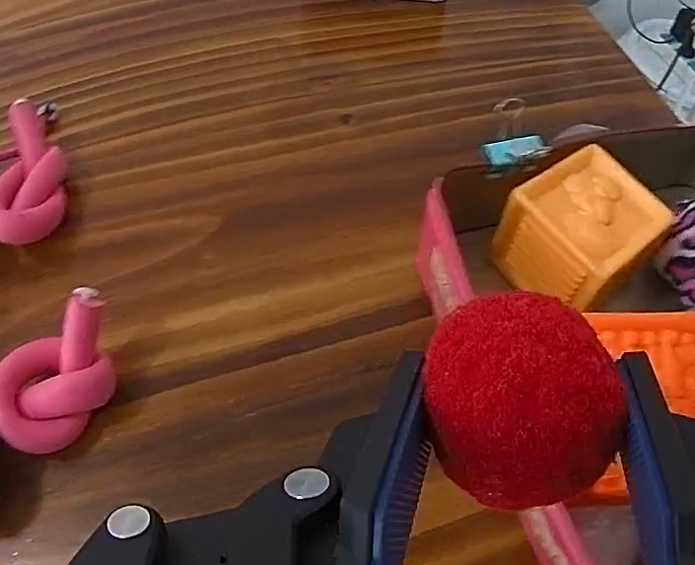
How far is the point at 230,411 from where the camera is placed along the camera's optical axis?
0.832 feet

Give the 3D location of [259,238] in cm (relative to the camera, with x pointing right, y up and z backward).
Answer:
(-4.4, 2.1, -29.8)

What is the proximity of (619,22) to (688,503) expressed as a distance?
52.37 inches

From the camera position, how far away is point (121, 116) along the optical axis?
0.342m

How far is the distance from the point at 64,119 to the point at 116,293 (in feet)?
0.440

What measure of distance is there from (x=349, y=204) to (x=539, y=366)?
221 millimetres

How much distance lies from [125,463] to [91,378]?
0.038 m

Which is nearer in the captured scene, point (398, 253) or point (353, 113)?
point (398, 253)

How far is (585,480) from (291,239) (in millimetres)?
219

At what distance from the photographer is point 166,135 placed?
0.333m

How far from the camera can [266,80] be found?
356 millimetres

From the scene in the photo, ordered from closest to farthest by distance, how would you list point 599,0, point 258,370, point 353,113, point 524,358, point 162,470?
point 524,358 → point 162,470 → point 258,370 → point 353,113 → point 599,0

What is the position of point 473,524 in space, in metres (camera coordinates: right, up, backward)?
(0.045, -0.097, -0.226)

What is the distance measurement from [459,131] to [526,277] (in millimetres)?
112

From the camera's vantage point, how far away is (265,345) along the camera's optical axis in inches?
10.57

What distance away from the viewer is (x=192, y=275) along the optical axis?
28.7 cm

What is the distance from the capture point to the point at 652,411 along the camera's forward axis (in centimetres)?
8.6

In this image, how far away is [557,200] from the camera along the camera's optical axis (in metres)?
0.240

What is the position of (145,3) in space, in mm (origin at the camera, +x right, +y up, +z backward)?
(-162, 194, -401)

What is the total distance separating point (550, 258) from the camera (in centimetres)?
24.1

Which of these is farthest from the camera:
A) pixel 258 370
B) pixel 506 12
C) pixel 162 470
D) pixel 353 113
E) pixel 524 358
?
pixel 506 12

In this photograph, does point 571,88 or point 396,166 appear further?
point 571,88
